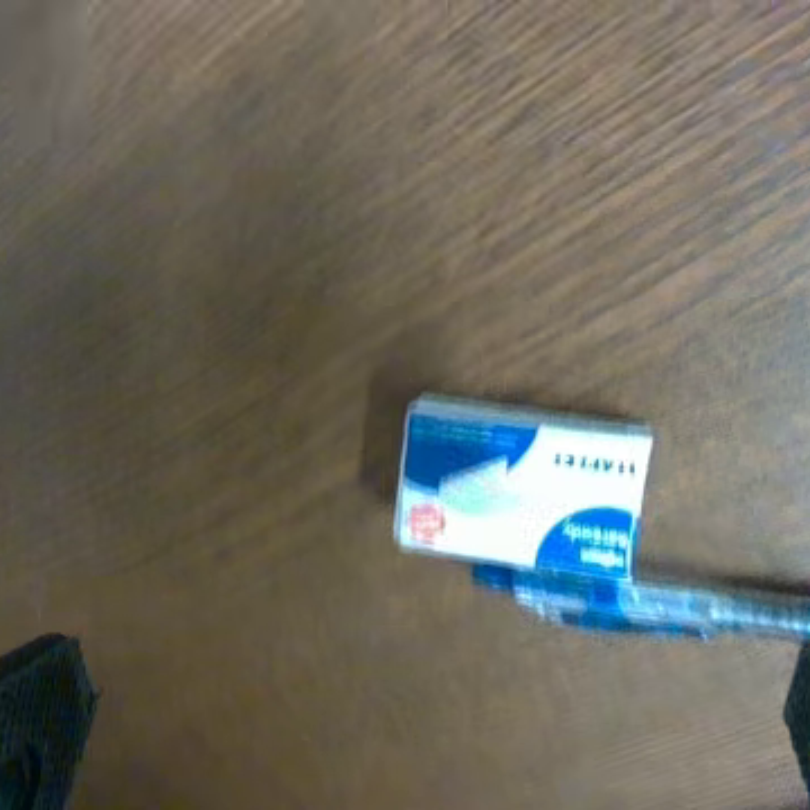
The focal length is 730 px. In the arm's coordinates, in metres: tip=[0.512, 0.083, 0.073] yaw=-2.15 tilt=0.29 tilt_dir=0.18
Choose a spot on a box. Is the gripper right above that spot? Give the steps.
Box: pixel (520, 482)
Spot straight below the gripper: (502, 502)
Error right in the picture ≈ 0.004 m
Error up in the picture ≈ 0.005 m
Picture right, in the arm's axes = (cos(yaw), sin(yaw)) = (cos(-2.15), sin(-2.15)) = (-0.547, -0.837)
Picture up, in the arm's axes = (-sin(yaw), cos(yaw)) = (0.837, -0.547)
Move = error right · picture right + error up · picture up = 0.004 · (-0.547, -0.837) + 0.005 · (0.837, -0.547) = (0.002, -0.006) m
Target = tip + move = (0.512, 0.083) + (0.002, -0.006) = (0.514, 0.077) m
Length of the move = √(0.002² + (-0.006)²) = 0.006 m
Lined up (within 0.02 m)? 0.006 < 0.02, so yes
